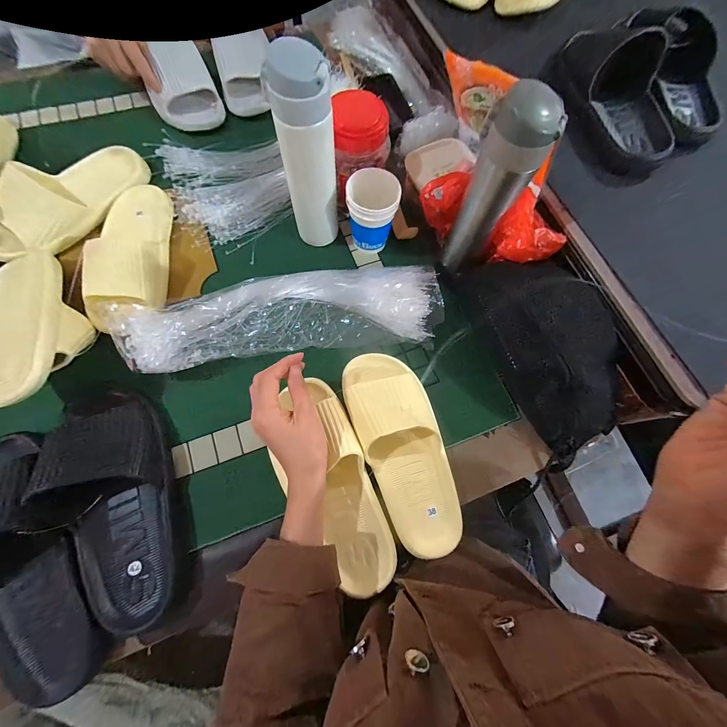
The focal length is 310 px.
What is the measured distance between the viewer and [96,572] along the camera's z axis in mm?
323

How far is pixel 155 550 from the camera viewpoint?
0.34 m

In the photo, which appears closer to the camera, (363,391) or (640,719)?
(640,719)

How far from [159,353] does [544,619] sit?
463 millimetres

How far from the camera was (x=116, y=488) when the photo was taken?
34.9 centimetres

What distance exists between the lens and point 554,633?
0.726ft

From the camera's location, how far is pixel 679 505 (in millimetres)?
200

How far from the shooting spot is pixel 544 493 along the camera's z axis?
104.0cm

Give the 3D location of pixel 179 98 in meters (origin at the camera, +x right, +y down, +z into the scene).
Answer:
(-0.328, -0.473, 0.549)

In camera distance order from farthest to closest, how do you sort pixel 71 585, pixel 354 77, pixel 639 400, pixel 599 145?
pixel 354 77
pixel 599 145
pixel 639 400
pixel 71 585

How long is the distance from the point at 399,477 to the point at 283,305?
0.28 m

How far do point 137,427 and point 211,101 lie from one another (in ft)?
1.94

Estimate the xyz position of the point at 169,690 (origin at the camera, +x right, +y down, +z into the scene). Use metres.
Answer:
(-0.271, 0.458, 0.431)

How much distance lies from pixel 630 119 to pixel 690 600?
562 millimetres

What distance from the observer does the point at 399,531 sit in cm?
35.9

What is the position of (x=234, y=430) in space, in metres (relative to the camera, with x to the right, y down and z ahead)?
(-0.169, 0.088, 0.402)

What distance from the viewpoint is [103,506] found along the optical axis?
0.34 metres

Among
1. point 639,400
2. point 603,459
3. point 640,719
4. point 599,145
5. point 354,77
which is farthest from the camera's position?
point 603,459

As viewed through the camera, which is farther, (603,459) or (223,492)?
(603,459)

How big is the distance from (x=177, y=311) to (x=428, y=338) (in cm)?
33.5

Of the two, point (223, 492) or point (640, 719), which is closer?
point (640, 719)

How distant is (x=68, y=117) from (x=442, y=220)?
71.8 centimetres

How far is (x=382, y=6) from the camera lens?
2.066 feet
